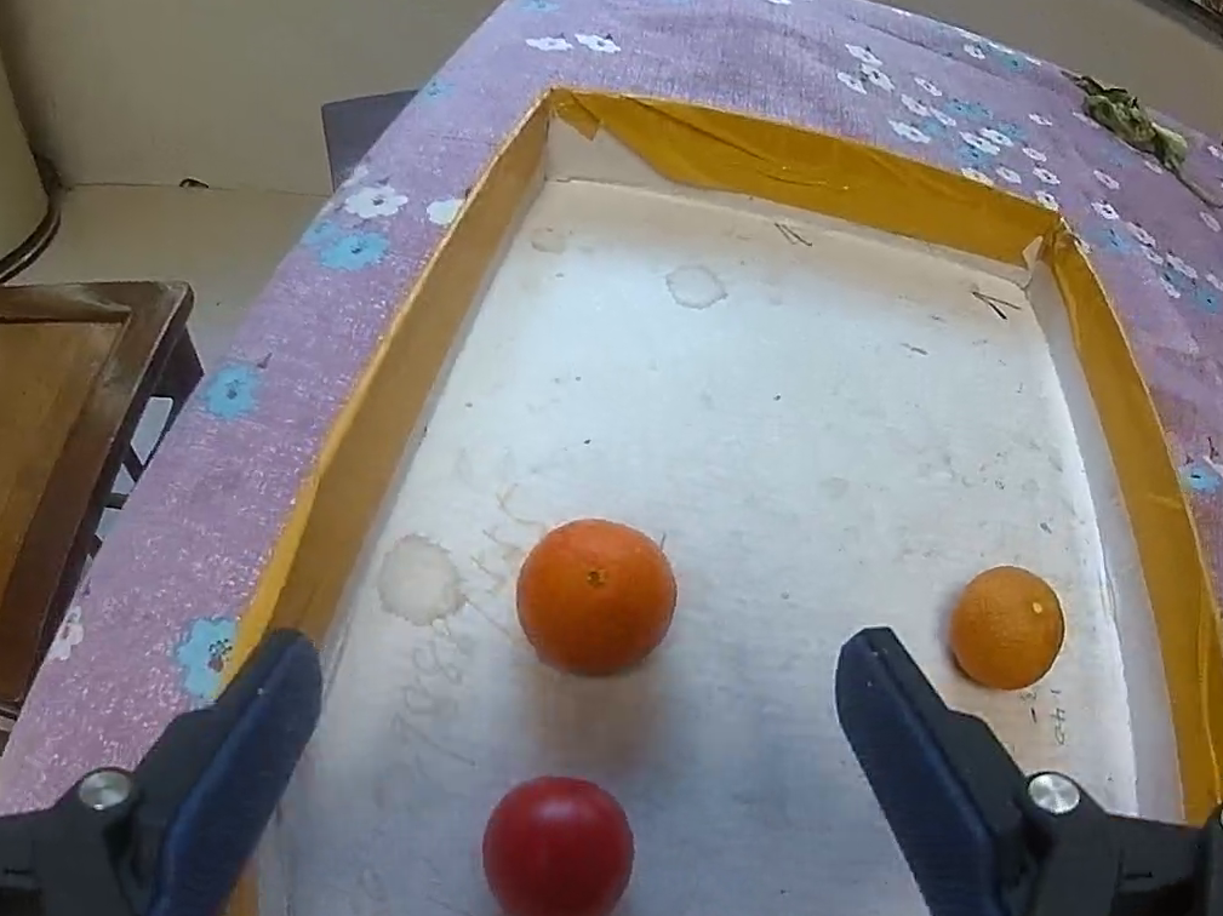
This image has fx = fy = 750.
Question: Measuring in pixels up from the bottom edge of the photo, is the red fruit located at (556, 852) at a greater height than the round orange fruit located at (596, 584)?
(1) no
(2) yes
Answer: (1) no

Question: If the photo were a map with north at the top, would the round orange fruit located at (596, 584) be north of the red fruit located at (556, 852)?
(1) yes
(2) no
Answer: (1) yes

